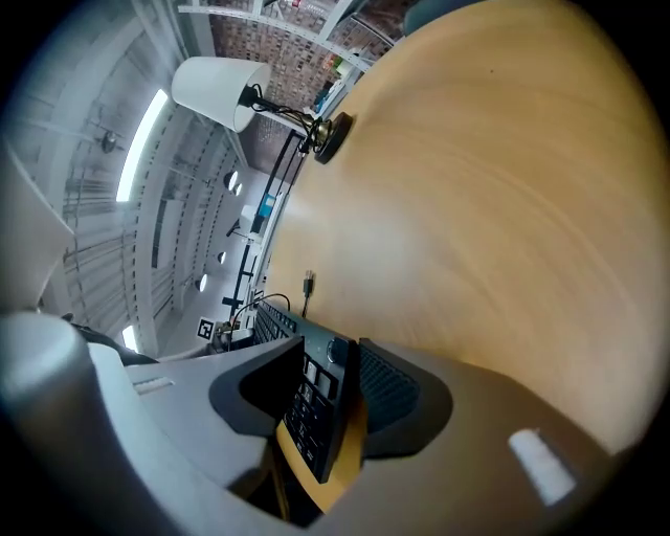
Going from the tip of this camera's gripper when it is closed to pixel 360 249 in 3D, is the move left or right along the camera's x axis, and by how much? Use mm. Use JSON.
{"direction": "right", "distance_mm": 32}

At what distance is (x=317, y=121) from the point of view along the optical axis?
0.281 meters

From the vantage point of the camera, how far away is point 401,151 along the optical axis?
0.402ft

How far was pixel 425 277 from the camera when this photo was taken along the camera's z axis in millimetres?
87

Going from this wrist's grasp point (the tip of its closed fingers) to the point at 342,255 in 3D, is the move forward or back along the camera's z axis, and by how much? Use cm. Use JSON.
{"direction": "forward", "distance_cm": 6.8}

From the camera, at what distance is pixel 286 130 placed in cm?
252.1

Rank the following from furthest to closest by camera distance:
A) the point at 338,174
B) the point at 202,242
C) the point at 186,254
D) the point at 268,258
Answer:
the point at 202,242 → the point at 186,254 → the point at 268,258 → the point at 338,174

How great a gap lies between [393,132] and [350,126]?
190mm

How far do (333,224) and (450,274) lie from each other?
16.6cm

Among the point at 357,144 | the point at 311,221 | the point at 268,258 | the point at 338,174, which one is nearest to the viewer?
the point at 357,144

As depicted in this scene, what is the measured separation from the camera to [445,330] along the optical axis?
69mm

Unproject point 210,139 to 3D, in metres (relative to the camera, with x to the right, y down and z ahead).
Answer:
(-2.989, -3.099, 2.650)

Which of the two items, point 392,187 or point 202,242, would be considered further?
point 202,242

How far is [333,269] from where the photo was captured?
0.187m

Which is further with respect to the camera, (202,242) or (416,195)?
(202,242)

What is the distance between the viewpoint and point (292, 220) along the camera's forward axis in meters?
0.509

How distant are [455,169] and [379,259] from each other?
0.274 ft

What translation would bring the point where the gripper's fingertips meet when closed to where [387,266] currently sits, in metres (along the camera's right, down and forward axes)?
(0.047, -0.053, 0.009)

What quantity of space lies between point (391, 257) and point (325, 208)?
0.179m

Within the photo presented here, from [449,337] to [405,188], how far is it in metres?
0.108

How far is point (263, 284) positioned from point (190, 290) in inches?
203.32

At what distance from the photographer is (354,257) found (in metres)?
0.156

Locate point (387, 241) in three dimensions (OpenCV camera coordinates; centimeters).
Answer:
(4.3, -2.0, 12.1)

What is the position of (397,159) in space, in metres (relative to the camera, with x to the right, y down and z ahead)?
(0.059, -0.100, 0.125)

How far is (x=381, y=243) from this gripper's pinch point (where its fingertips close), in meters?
0.088

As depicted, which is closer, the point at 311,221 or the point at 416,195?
the point at 416,195

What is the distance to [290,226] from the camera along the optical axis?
514mm
